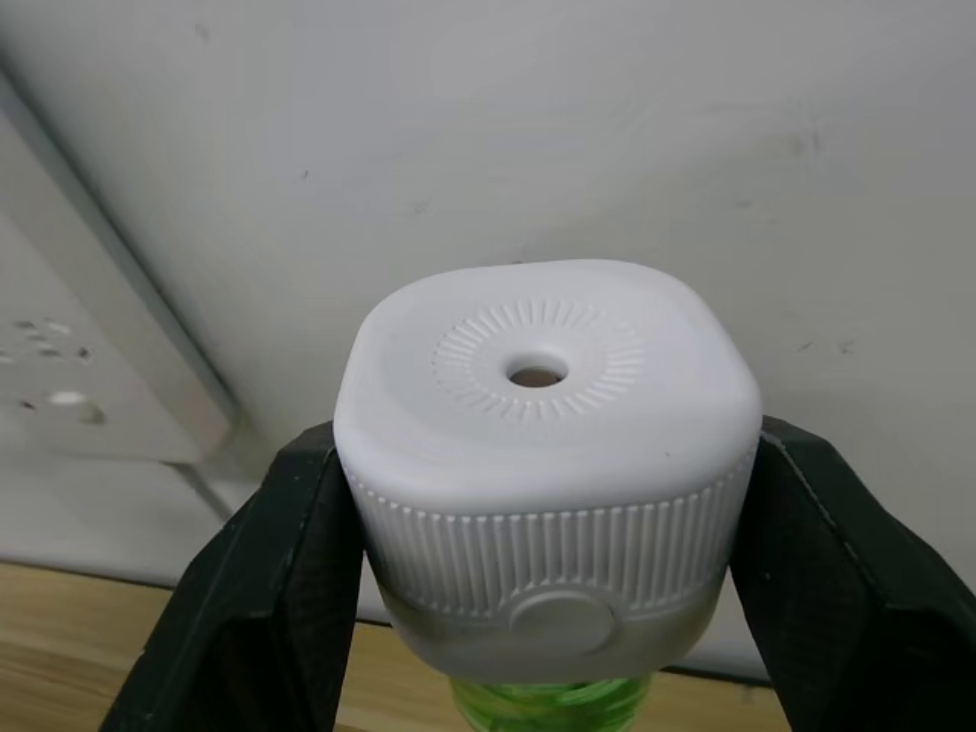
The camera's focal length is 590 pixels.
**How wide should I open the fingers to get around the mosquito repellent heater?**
approx. 0.050 metres

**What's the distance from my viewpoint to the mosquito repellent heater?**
approx. 0.066 metres

